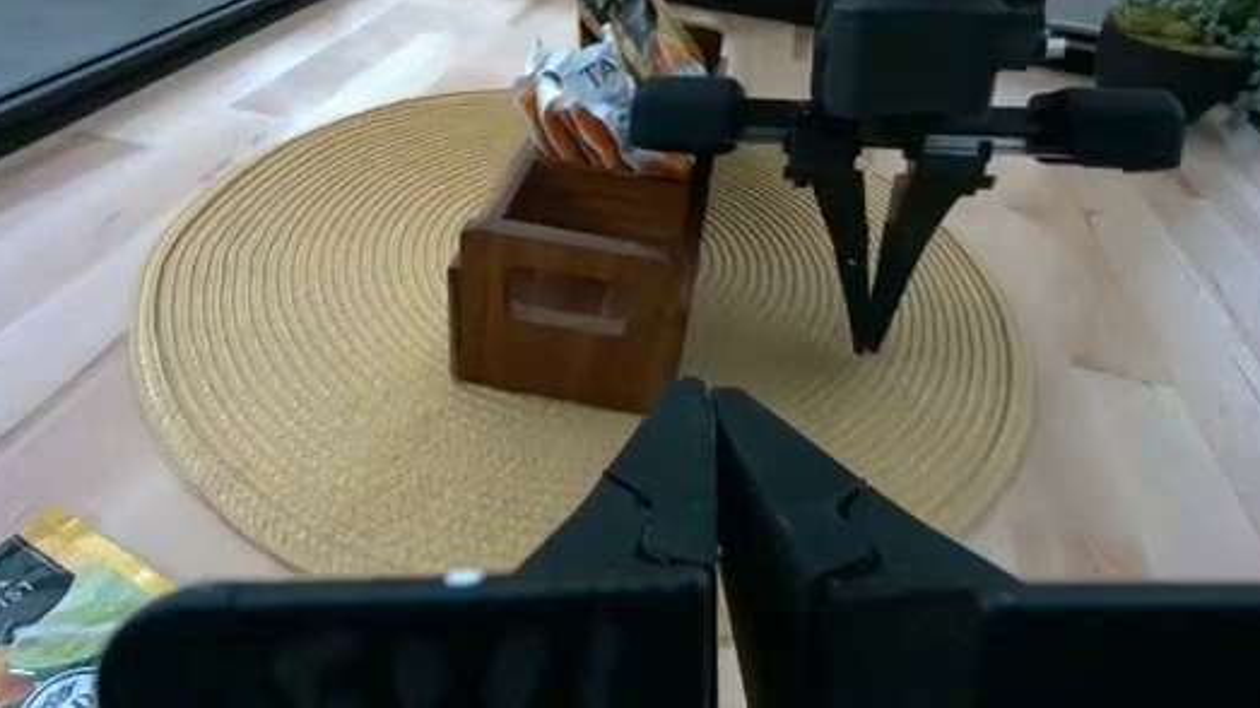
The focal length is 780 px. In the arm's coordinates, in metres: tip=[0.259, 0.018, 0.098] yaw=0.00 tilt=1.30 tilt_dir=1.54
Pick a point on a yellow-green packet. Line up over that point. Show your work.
Yellow-green packet: pixel (15, 600)
Where the gripper would land: below the image
Offset right in the image: about -0.161 m
Offset up in the image: about 0.035 m
Image right, in the arm's axes = (cos(yaw), sin(yaw)) = (cos(0.00), sin(0.00)) = (1.000, 0.000)
Image up, in the arm's axes = (-sin(yaw), cos(yaw)) = (0.000, 1.000)
Move = offset right * image right + offset up * image up = -0.161 * (1.000, 0.000) + 0.035 * (0.000, 1.000) = (-0.161, 0.035) m
New position = tip + move = (0.259, 0.018) + (-0.161, 0.035) = (0.098, 0.053) m
Length of the move = sqrt((-0.161)^2 + 0.035^2) = 0.165 m
Lined up to begin with (within 0.02 m)? 0.165 >= 0.02, so no
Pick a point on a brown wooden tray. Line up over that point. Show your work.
Brown wooden tray: pixel (581, 263)
Where the gripper would land: below the image
Offset right in the image: about -0.025 m
Offset up in the image: about 0.129 m
Image right, in the arm's axes = (cos(yaw), sin(yaw)) = (cos(0.00), sin(0.00)) = (1.000, 0.000)
Image up, in the arm's axes = (-sin(yaw), cos(yaw)) = (0.000, 1.000)
Move = offset right * image right + offset up * image up = -0.025 * (1.000, 0.000) + 0.129 * (0.000, 1.000) = (-0.025, 0.129) m
New position = tip + move = (0.259, 0.018) + (-0.025, 0.129) = (0.234, 0.147) m
Length of the move = sqrt((-0.025)^2 + 0.129^2) = 0.131 m
Lined up to begin with (within 0.02 m)? 0.131 >= 0.02, so no
